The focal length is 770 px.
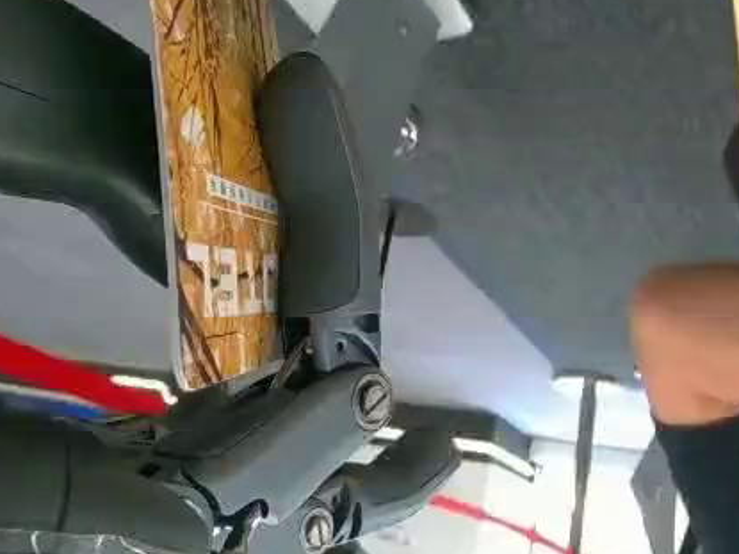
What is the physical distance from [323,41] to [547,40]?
1.581 ft

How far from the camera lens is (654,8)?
4.629 feet

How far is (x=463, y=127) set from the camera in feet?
6.345

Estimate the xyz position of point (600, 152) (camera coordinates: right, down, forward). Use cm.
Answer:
(55.6, -30.4, 193.1)

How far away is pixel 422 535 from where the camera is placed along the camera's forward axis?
548.3cm

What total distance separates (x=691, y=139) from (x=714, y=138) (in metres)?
0.047

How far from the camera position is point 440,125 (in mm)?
1942

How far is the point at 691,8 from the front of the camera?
1395 millimetres

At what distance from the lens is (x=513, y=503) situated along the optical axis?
5600 millimetres

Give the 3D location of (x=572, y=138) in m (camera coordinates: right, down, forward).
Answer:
(0.479, -0.334, 1.895)

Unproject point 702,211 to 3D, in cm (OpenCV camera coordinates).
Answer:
(87.2, -17.6, 212.5)

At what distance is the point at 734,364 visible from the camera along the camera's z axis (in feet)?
1.759

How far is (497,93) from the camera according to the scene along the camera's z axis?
5.778 feet

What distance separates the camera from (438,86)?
1779 millimetres
